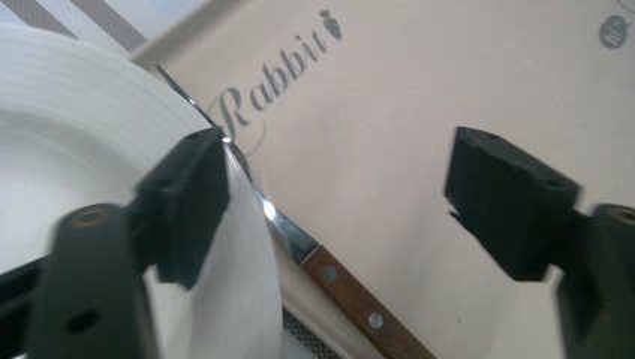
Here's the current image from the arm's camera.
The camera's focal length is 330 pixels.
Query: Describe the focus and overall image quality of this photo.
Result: The image is somewhat soft and grainy, with the gripper fingers in the foreground out of focus.
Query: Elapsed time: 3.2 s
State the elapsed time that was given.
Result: 3.2 s
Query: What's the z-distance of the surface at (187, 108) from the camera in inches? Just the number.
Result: 4.8
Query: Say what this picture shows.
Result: Black gripper fingers are above a pale tray printed with the word "Rabbit", with a white round dish and a wooden-handled metal utensil resting on it.
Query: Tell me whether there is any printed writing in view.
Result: Yes, there is.
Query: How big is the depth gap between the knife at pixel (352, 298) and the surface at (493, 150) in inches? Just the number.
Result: 1.7
